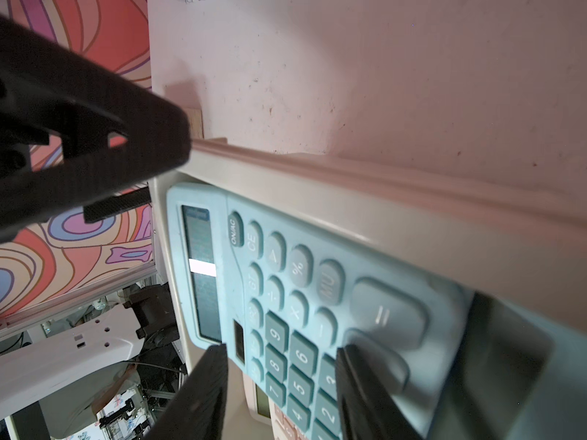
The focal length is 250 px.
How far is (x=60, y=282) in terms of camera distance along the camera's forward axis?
57.5 centimetres

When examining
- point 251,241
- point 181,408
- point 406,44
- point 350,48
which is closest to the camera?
point 181,408

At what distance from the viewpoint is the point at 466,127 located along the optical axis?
15.4 centimetres

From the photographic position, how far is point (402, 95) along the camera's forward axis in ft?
0.567

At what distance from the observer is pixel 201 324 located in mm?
168

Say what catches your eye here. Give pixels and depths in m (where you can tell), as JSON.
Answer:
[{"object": "blue calculator", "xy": [289, 274], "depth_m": 0.104}, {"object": "storage box", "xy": [365, 190]}]

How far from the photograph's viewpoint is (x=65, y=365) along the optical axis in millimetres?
301

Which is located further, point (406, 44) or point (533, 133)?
point (406, 44)

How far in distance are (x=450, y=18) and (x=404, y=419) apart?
0.187 meters

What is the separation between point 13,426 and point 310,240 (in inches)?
37.12

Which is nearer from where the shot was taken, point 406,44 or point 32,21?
point 406,44

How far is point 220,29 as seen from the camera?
27.8 centimetres

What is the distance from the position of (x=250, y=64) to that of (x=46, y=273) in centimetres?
64.5

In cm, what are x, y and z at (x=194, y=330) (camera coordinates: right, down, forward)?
(-7.1, 7.4, 17.4)

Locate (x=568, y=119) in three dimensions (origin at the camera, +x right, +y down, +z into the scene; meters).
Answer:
(0.137, -0.047, 0.127)

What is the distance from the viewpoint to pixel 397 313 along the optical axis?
0.076m

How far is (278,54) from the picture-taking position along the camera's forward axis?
23.4 centimetres

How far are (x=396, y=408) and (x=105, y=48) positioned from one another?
57.5cm
